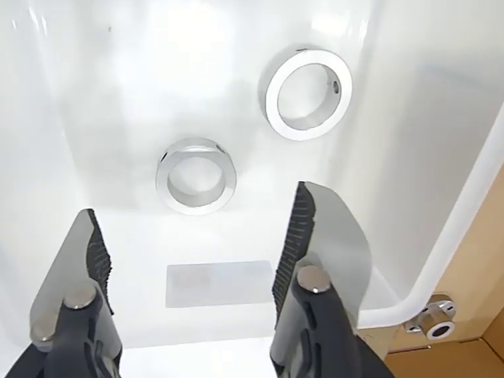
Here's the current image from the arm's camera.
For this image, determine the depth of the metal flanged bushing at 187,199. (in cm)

Depth: 22 cm.

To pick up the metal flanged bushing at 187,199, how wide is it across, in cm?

I'd estimate 5 cm.

